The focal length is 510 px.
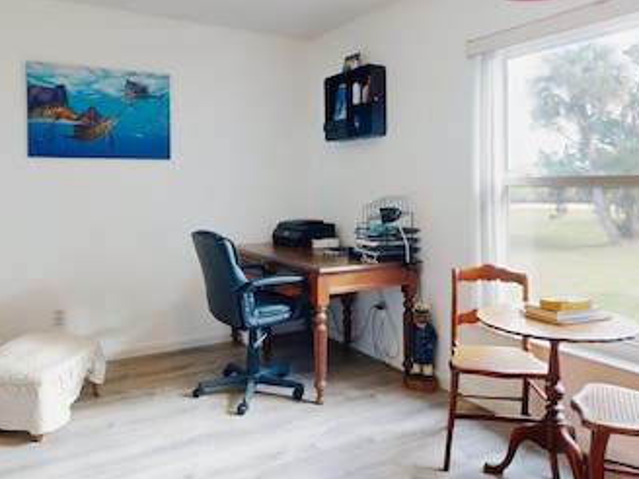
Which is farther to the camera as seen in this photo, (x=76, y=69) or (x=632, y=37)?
(x=76, y=69)

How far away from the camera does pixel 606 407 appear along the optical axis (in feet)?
6.07

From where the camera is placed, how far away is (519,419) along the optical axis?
8.01 ft

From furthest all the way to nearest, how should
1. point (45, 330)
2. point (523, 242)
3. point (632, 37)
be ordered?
point (45, 330), point (523, 242), point (632, 37)

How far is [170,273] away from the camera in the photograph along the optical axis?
3.69 meters

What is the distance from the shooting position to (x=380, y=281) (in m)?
3.04

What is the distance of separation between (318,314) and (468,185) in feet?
3.57

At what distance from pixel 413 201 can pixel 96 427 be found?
2137 millimetres

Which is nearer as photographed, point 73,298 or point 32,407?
point 32,407

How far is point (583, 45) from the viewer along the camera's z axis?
234cm

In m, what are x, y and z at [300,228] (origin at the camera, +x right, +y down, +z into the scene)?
(-0.14, -0.10, 3.67)

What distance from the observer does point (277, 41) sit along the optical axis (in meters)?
3.93

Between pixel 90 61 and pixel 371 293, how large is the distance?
8.12 ft

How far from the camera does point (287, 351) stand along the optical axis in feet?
12.4

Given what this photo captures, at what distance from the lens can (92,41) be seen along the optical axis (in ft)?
10.5

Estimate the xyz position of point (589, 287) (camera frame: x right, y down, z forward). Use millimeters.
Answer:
(1261, 205, 2454)

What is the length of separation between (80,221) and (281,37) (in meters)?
2.06

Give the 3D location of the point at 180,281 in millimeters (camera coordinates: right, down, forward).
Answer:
(-1023, 280, 3725)

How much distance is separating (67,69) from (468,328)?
2.95m

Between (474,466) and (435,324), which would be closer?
(474,466)

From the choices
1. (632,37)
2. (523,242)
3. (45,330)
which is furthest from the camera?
(45,330)

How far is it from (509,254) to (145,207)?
240cm

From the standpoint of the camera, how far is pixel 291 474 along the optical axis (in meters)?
2.22
